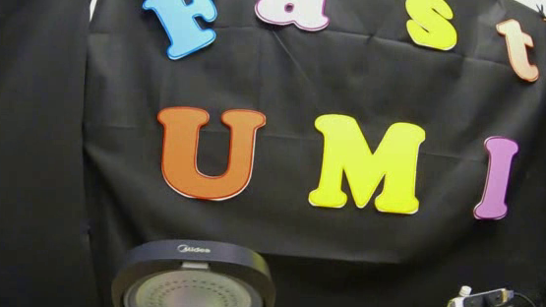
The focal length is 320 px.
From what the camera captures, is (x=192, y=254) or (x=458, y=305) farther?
(x=458, y=305)

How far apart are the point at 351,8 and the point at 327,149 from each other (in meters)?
0.511

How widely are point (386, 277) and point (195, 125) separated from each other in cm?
77.8

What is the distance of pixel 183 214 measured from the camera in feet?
2.917

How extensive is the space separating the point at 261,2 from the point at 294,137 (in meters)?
0.494

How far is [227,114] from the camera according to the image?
35.56 inches

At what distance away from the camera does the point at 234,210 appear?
0.892m

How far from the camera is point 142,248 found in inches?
12.78

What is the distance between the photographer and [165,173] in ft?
2.958

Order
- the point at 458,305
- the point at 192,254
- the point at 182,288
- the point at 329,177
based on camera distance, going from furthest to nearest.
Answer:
the point at 329,177
the point at 458,305
the point at 182,288
the point at 192,254

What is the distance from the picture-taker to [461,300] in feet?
1.968

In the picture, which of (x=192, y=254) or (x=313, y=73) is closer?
(x=192, y=254)

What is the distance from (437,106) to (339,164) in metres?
0.372

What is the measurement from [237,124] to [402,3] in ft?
2.362

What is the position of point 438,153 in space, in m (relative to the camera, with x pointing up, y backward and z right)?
(0.018, -0.844, 0.495)

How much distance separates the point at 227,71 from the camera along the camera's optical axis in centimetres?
91.2

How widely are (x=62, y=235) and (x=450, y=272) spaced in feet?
4.025

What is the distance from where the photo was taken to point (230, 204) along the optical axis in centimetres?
89.2

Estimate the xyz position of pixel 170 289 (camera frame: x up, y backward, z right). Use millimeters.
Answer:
(-200, -355, -128)

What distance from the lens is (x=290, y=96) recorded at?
89.4 centimetres

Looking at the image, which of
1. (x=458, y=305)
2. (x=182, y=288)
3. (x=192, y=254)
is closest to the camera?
(x=192, y=254)

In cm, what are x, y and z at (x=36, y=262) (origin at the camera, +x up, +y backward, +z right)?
(-34.4, -66.6, -67.7)
